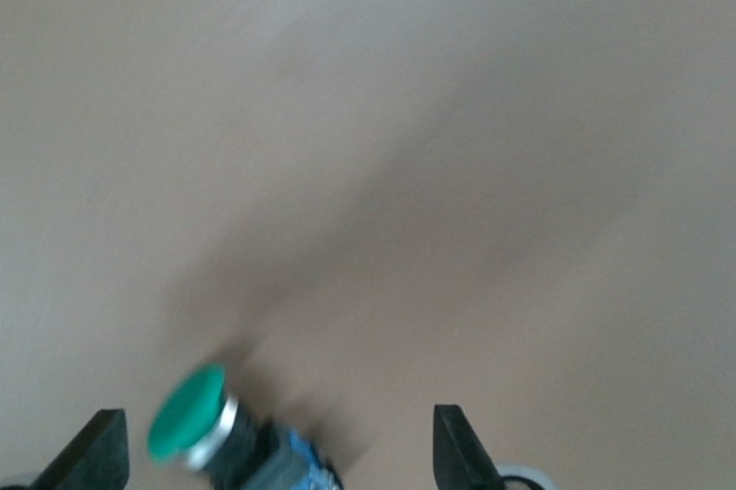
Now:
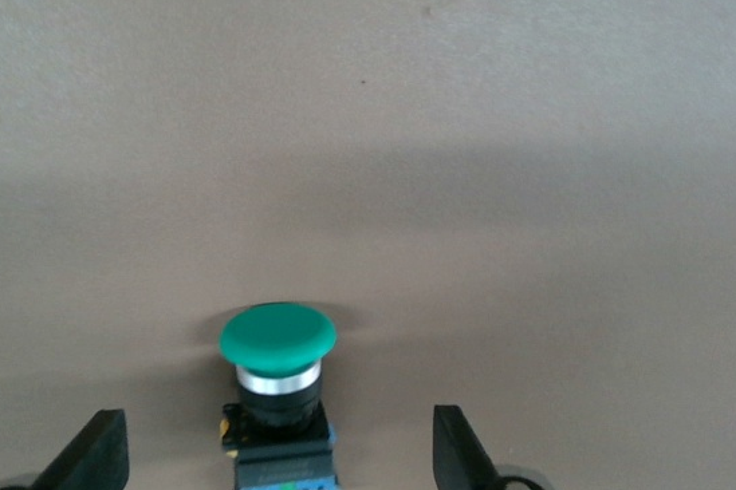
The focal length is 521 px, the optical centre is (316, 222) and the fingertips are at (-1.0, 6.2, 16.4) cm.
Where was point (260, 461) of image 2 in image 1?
out of view
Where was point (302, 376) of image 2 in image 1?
[223, 420]
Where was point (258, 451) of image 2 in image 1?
out of view
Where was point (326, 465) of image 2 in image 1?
[300, 465]
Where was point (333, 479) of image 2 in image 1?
[316, 469]
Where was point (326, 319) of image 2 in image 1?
[212, 368]
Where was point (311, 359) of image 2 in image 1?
[218, 397]
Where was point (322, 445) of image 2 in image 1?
[282, 454]
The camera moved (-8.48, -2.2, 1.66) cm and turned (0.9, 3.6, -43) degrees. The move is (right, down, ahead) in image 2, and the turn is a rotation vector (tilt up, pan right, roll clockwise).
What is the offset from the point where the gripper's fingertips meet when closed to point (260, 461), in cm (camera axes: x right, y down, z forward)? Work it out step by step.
In image 1: out of view, so can't triangulate
Depth ≈ 17.5 cm
Right of the camera = (x − centre x) × depth ÷ focal length = (260 − 316) × 17.5 ÷ 521 = -1.9 cm
Down from the camera = (y − centre y) × depth ÷ focal length = (461 − 222) × 17.5 ÷ 521 = 8.0 cm
Offset = (right, down, depth) − fingertips = (-1.9, 8.0, 17.5) − (-1.0, 6.2, 16.4) = (-0.9, 1.8, 1.1) cm
Between the fingers? no
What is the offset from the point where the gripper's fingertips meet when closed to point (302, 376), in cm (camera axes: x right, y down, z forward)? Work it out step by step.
In image 1: (223, 420)
Lens distortion: small
Without the rotation = (223, 420) rotated by (-0.9, -3.6, 43) degrees = (75, 301)
Shift in x = 75 − 302 = -227 px
Pixels from centre = 75 − 316 = -241 px
Depth = (focal length × move right − pixels from centre × move ahead) ÷ shift = (521 × (-8.48) − (-241) × 1.66) ÷ (-227) = (-4418.08 − (-400.06)) ÷ (-227) = -4018.02 ÷ (-227) = 17.7 cm
Right of the camera = (x − centre x) × depth ÷ focal length = (302 − 316) × 17.7 ÷ 521 = -0.5 cm
Down from the camera = (y − centre y) × depth ÷ focal length = (376 − 222) × 17.7 ÷ 521 = 5.2 cm
Offset = (right, down, depth) − fingertips = (-0.5, 5.2, 17.7) − (-1.0, 6.2, 16.4) = (0.5, -1.0, 1.3) cm
Between the fingers? maybe
